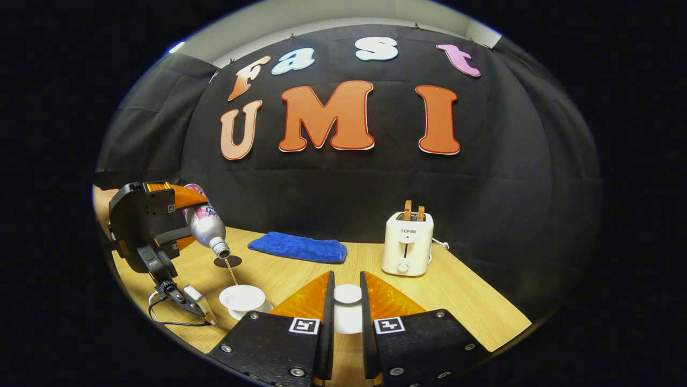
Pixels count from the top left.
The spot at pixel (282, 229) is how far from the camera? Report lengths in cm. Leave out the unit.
73.4
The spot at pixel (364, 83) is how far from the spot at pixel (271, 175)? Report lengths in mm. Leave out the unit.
586
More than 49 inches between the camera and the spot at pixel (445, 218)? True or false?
false
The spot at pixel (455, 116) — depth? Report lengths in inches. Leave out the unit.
18.1
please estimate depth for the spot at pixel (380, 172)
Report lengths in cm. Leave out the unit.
59.8
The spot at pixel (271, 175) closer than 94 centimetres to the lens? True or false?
true
